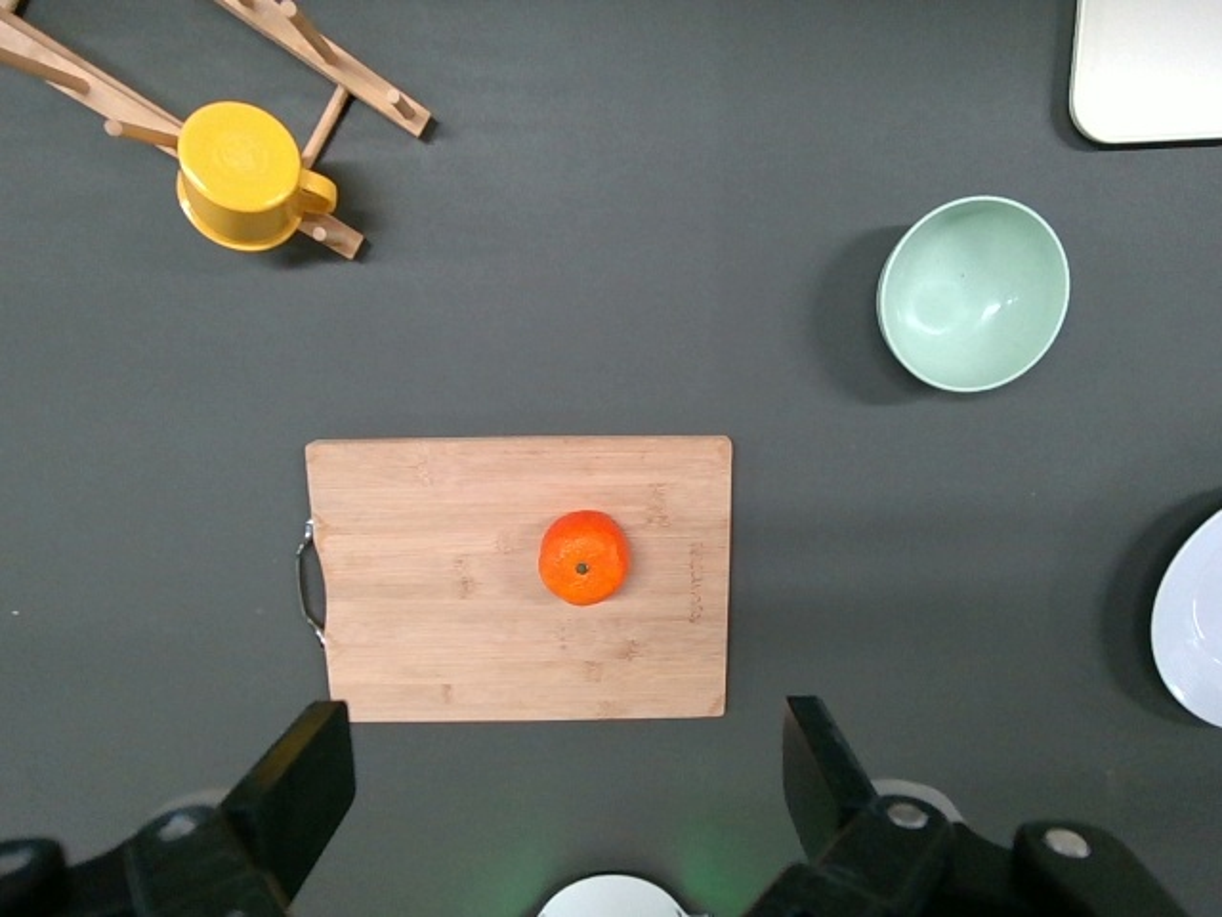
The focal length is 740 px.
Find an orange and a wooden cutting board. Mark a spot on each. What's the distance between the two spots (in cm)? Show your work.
Orange: at (583, 549), depth ≈ 53.4 cm
Wooden cutting board: at (447, 629), depth ≈ 60.6 cm
Difference across the image ≈ 13.6 cm
Depth difference = 60.6 − 53.4 = 7.2 cm
Distance = √(difference across the image² + depth difference²) = √(13.6² + 7.2²) = 15.4 cm
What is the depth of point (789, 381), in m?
0.579
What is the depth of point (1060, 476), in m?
0.599
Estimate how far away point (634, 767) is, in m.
0.645
